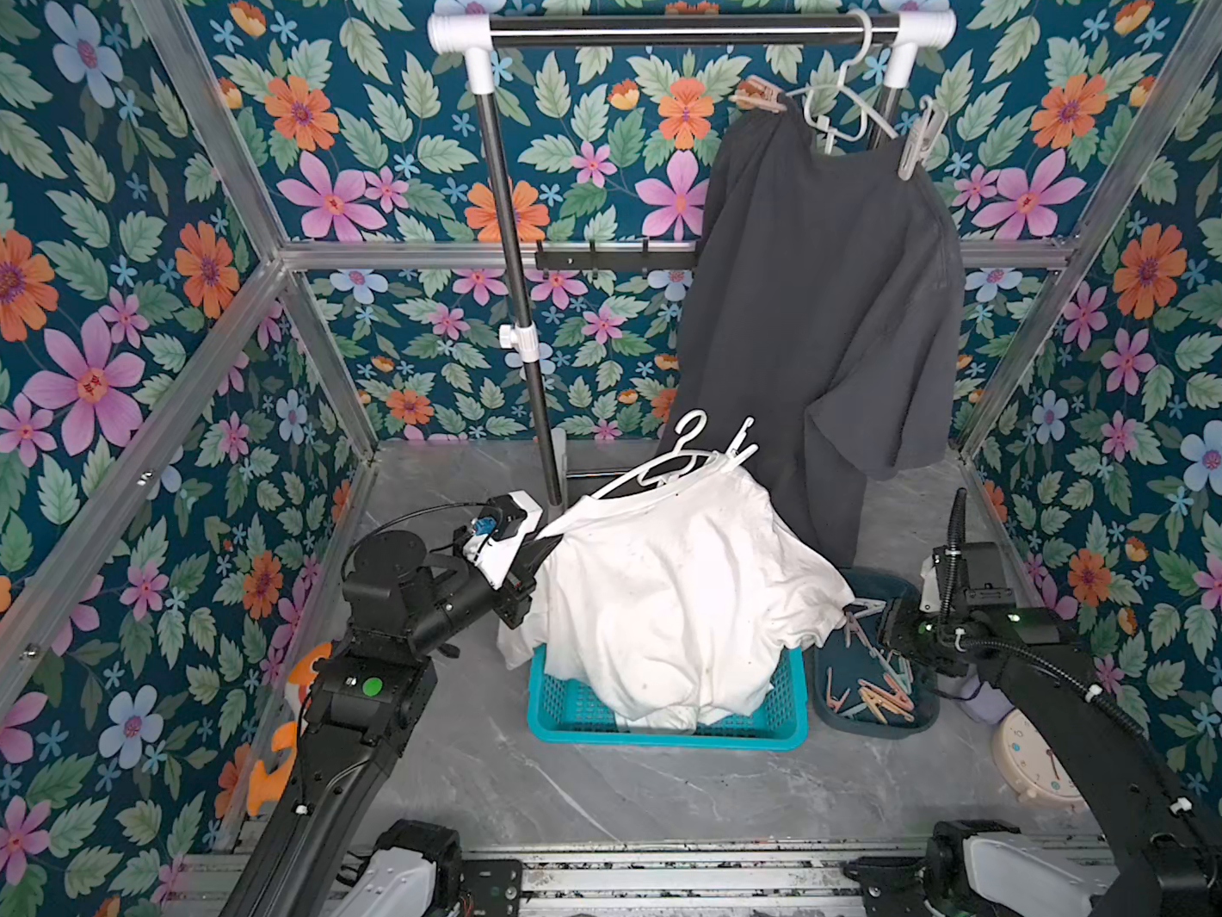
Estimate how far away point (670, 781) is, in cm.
83.8
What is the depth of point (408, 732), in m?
0.528
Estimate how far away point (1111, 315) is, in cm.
91.4
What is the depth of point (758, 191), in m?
0.736
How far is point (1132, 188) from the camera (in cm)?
85.8
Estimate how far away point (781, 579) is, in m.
0.842
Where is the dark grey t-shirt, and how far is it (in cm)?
(821, 329), 71.0 cm
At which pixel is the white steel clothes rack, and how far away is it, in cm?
(910, 33), 57.3 cm
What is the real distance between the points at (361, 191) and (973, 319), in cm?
97.6
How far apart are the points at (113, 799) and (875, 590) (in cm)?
101.8
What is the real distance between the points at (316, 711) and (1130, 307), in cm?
109.2
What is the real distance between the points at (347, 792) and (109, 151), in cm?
71.7
